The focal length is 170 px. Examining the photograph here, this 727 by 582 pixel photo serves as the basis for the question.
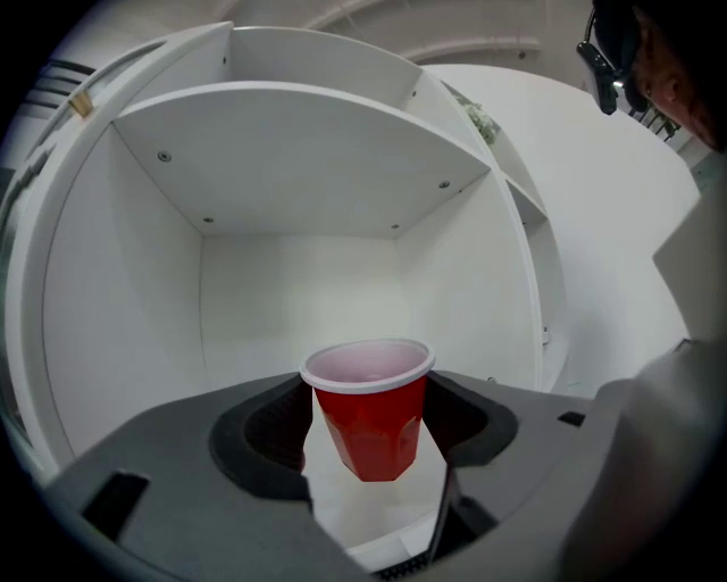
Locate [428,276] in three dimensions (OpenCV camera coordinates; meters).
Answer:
(0.112, -0.021, 0.288)

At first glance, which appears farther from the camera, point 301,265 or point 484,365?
point 301,265

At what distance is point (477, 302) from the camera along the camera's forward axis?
0.672ft

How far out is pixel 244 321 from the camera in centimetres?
24.7

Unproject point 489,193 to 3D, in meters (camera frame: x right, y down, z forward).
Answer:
(0.156, -0.119, 0.171)

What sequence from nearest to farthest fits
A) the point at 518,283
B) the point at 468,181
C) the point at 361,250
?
the point at 518,283
the point at 468,181
the point at 361,250

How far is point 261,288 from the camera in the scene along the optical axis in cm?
26.5

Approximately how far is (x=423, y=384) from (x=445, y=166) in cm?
21.8

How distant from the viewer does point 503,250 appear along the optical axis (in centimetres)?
16.7

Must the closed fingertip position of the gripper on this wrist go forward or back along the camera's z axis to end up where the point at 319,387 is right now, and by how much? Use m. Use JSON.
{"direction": "back", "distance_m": 0.046}

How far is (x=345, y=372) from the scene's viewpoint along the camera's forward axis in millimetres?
99

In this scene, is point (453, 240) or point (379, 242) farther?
point (379, 242)

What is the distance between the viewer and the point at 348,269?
32.6 cm

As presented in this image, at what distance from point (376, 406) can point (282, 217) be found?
0.270m

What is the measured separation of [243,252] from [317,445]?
368 millimetres

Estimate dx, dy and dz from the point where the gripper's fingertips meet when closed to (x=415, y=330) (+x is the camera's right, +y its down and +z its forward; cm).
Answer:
(9.3, 3.0, 22.0)

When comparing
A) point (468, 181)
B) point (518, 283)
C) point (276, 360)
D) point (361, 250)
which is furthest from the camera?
point (361, 250)

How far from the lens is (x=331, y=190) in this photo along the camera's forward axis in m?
0.195

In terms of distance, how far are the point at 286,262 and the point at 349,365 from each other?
0.804 ft

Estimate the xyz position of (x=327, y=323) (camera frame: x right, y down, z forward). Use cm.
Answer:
(-6.6, 6.2, 29.8)

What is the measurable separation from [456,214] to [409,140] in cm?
13.4

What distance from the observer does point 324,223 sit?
0.903 ft

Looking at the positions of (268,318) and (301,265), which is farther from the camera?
(301,265)

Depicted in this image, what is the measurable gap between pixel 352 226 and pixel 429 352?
10.53 inches

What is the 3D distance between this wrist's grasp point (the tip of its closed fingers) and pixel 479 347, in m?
0.177

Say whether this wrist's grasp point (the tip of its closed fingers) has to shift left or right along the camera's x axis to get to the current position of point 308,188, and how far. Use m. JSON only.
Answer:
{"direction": "left", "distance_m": 0.076}

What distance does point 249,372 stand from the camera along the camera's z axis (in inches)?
9.32
